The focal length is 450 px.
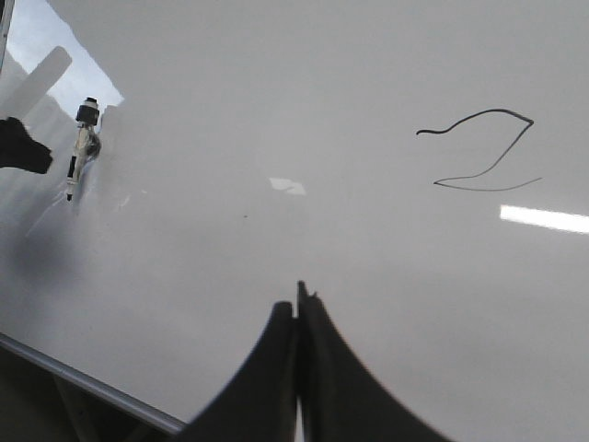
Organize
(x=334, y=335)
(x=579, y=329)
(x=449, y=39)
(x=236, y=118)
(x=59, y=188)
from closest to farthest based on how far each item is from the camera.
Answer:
(x=334, y=335)
(x=579, y=329)
(x=449, y=39)
(x=236, y=118)
(x=59, y=188)

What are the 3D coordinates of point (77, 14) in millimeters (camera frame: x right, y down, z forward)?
(-301, -276, 644)

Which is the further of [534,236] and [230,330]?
[230,330]

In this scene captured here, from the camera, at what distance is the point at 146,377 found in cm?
54.2

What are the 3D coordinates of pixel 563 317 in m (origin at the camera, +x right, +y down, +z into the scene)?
(0.207, 0.081, 0.347)

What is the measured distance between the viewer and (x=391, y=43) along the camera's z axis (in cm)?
43.4

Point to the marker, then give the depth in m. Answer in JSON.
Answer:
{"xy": [81, 153], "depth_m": 0.595}

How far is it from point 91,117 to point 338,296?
40.1 centimetres

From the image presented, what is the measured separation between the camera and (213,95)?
1.722 feet

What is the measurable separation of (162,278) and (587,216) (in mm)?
431

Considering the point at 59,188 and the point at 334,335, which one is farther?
the point at 59,188

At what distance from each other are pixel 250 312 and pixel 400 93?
26.7cm

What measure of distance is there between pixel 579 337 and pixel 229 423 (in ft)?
1.19

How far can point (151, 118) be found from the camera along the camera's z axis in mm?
565

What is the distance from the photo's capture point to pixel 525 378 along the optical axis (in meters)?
0.36

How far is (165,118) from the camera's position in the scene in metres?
0.56

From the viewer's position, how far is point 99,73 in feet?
2.01

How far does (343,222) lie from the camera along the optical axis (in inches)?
17.31
